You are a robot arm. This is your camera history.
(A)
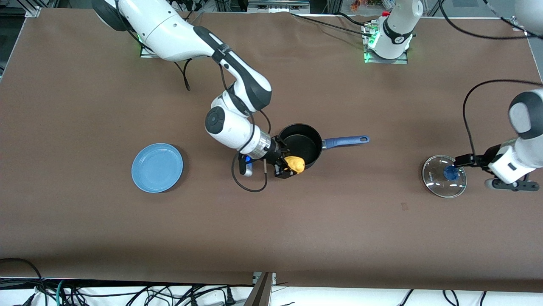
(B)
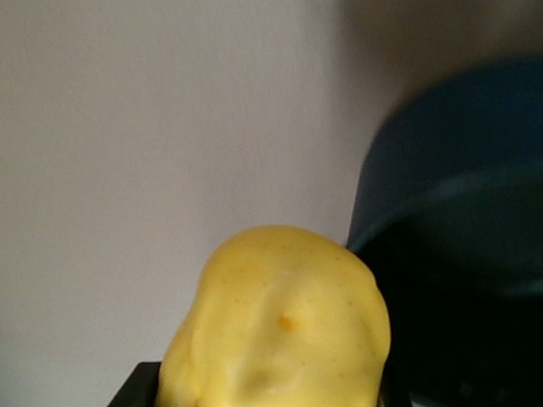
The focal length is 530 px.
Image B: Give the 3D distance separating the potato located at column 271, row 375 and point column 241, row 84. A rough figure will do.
~7 in.
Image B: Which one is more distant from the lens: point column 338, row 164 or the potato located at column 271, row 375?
Point column 338, row 164.
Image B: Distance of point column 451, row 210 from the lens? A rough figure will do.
~10 in.
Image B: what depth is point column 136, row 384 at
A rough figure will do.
~6 in.
